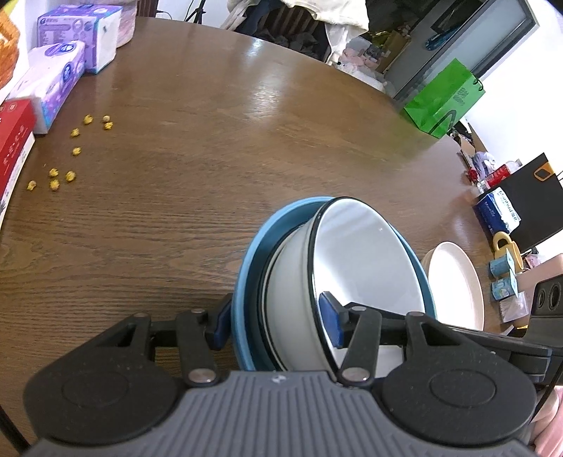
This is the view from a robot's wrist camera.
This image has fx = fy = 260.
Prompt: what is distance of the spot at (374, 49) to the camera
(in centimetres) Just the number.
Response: 311.3

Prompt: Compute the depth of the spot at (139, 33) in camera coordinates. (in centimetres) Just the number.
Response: 35.9

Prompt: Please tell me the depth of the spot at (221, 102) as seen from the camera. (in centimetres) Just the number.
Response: 35.4

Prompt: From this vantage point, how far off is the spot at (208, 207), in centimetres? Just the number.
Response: 27.0

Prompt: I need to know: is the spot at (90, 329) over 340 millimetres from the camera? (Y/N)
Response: N.

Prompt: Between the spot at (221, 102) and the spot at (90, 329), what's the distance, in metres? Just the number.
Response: 0.342

